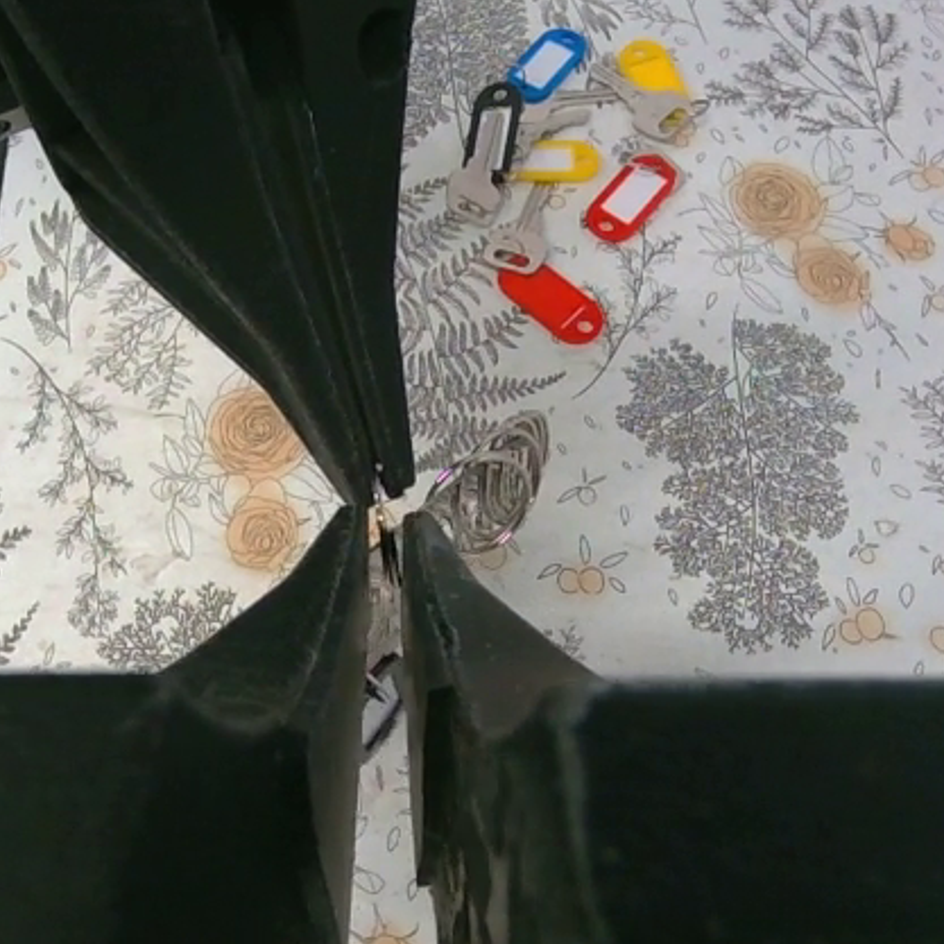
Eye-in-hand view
With respect to the gripper tips, the lateral displacement of the red tag at x=548, y=297 is 6.4 cm right.
Relative to the gripper, the cloth at x=829, y=456 is on the right.
